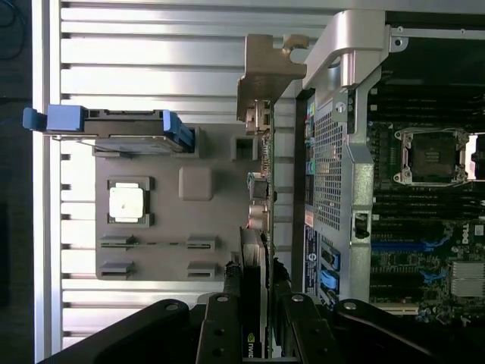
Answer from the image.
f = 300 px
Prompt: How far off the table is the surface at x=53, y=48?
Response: Its height is 0.0 centimeters.

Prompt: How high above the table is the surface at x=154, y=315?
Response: Its height is 30.5 centimeters.

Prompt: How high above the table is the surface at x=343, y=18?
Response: Its height is 16.4 centimeters.

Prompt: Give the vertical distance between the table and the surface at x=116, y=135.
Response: It's 15.5 centimeters up.

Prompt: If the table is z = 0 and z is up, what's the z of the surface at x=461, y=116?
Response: It's 1.5 centimeters up.

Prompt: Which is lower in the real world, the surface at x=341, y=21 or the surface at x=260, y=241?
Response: The surface at x=341, y=21 is lower.

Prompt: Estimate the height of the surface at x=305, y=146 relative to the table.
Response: It's 1.6 centimeters up.

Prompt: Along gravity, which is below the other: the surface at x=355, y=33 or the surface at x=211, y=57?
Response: The surface at x=211, y=57 is lower.

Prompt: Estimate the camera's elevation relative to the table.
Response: It's 39.7 centimeters up.

